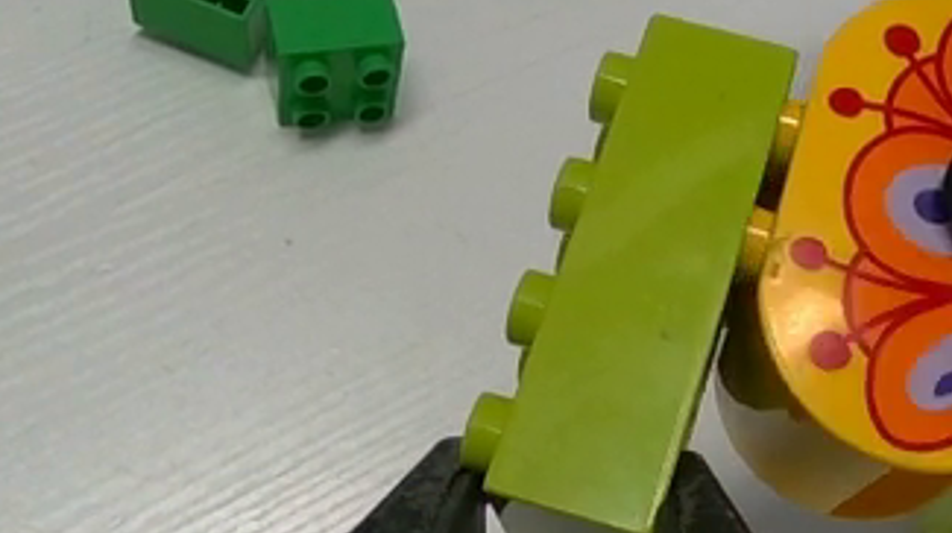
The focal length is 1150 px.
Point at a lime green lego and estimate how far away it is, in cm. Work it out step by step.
Location: (619, 332)
Edge pixels: (558, 264), (722, 318)
Apparent span = sqrt((722 - 558)**2 + (318 - 264)**2) = 173 px
Actual span ~ 2.0 cm
Distance from the camera = focal length * actual span / apparent span = 1150 * 2.0 / 173 = 13.3 cm
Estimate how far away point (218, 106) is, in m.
0.304
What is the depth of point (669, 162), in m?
0.138
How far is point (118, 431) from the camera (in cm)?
26.4
